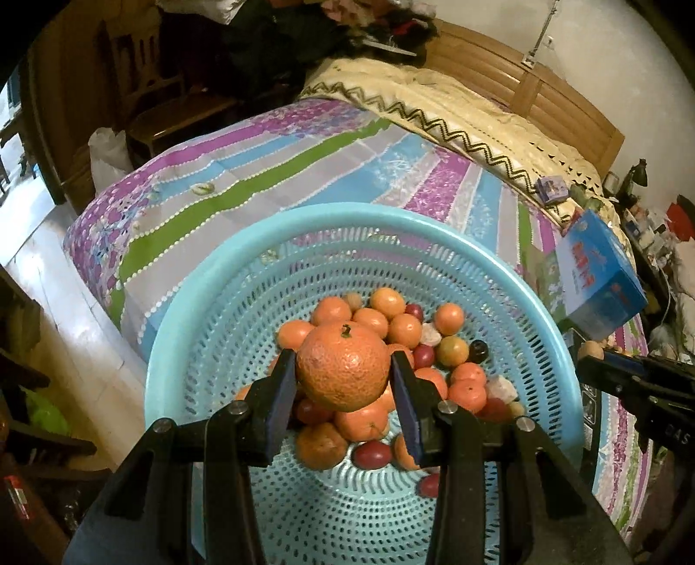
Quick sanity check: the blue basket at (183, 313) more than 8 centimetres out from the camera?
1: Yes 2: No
1: Yes
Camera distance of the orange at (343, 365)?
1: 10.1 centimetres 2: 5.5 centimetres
1: 10.1 centimetres
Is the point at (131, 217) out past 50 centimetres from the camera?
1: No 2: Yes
1: No
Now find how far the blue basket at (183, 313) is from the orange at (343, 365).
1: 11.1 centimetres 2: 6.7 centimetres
1: 11.1 centimetres
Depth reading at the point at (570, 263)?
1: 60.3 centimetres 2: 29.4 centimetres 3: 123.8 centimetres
2: 29.4 centimetres
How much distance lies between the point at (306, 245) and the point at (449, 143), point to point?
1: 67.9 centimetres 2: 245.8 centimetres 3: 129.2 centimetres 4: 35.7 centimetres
1: 67.9 centimetres
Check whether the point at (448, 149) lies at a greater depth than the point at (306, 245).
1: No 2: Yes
2: Yes
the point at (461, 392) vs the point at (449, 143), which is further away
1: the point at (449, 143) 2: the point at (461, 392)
1: the point at (449, 143)
